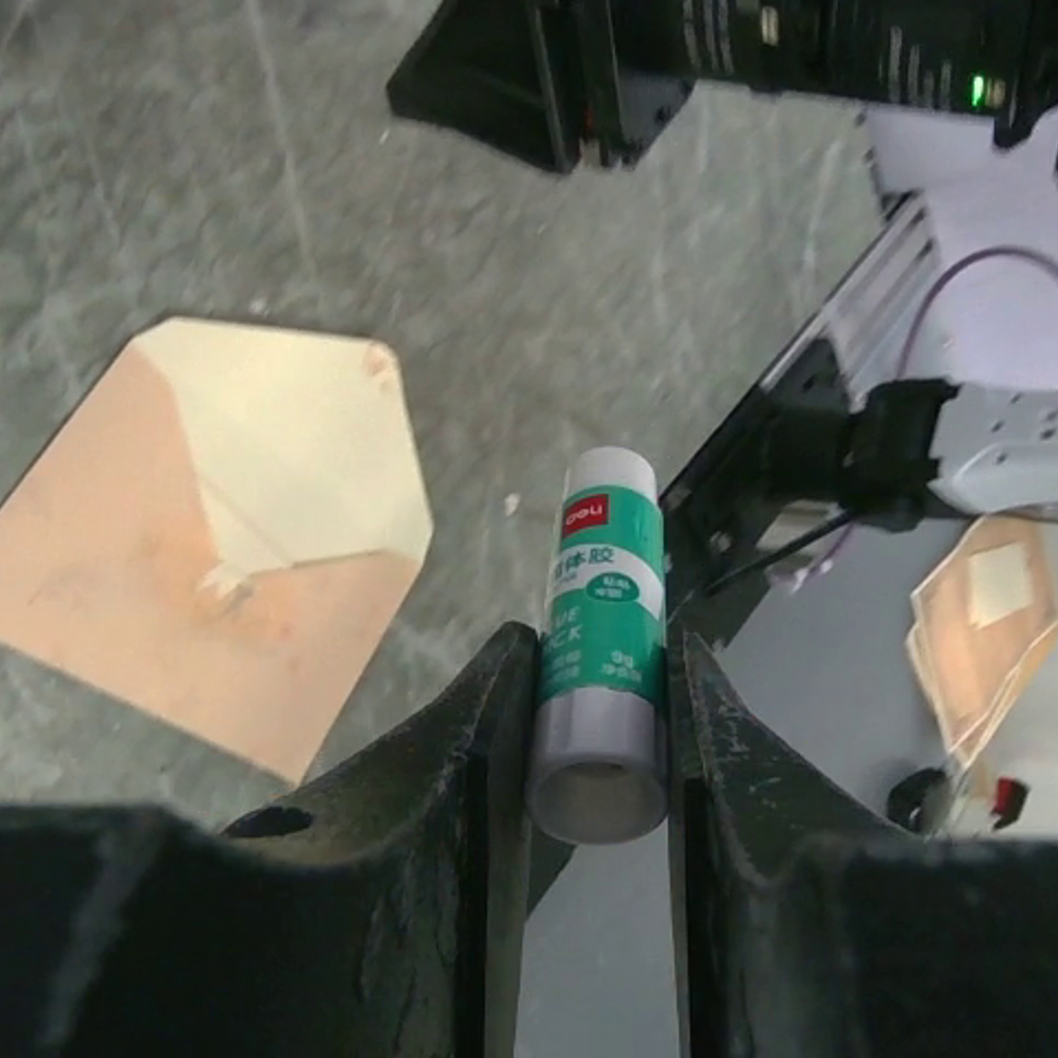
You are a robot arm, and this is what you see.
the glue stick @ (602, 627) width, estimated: 1.7 cm.
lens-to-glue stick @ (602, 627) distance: 13.7 cm.
